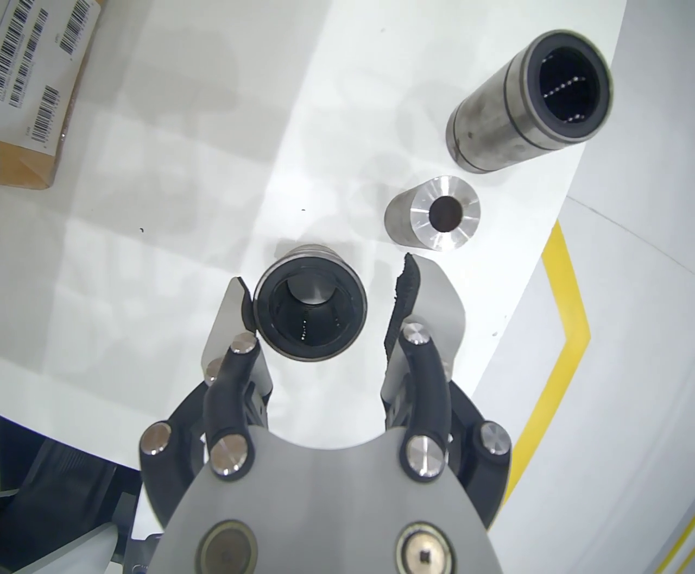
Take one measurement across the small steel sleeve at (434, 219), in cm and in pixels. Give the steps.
Physical size ≈ 3.6 cm
Endpoints: (419, 184), (448, 251)
Size in the image = √((448 - 419)² + (251 - 184)²) = 73 px
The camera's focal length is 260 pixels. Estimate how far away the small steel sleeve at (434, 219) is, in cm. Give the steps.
Depth = focal length × physical size / size in the image = 260 × 3.6 / 73 = 12.8 cm
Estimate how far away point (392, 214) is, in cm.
15.8
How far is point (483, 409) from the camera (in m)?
0.873
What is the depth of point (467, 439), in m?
0.070
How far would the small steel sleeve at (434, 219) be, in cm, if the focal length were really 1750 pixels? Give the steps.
Depth = focal length × physical size / size in the image = 1750 × 3.6 / 73 = 86.3 cm
